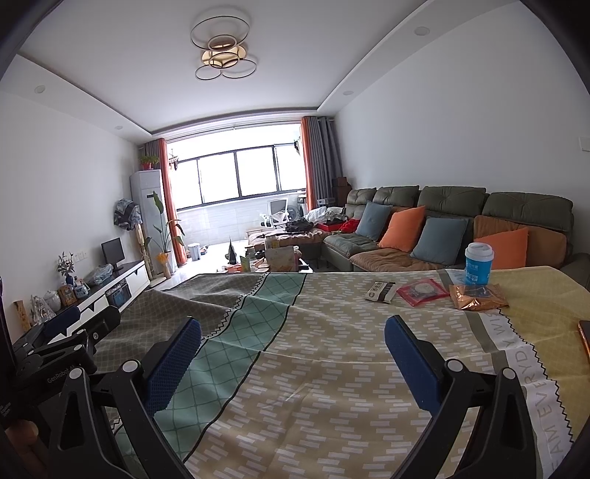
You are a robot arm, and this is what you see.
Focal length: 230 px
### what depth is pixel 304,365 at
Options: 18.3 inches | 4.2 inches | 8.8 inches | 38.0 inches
8.8 inches

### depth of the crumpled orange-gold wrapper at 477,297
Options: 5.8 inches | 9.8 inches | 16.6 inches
9.8 inches

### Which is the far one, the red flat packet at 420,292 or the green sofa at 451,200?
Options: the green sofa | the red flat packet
the green sofa

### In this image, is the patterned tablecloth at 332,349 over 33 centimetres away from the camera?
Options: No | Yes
No

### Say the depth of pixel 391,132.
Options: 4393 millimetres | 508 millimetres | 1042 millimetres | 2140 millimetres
2140 millimetres

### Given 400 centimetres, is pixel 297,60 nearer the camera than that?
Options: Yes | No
Yes

